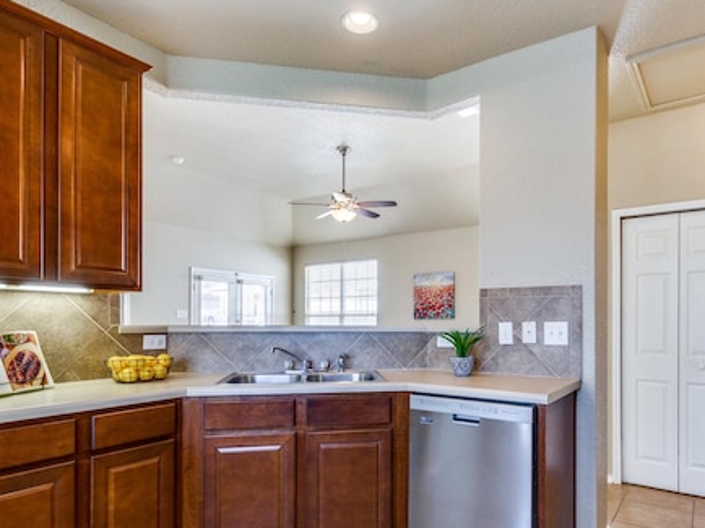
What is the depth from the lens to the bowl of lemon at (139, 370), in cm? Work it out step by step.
Opposite edges: (108, 370), (171, 365)
Physical span across the view ≈ 31.1 cm
Apparent span = √((171 − 108)² + (370 − 365)²) = 63 px
Focal length ≈ 460 px
Distance from the camera = focal length × physical span ÷ apparent span = 460 × 31.1 ÷ 63 = 227.1 cm
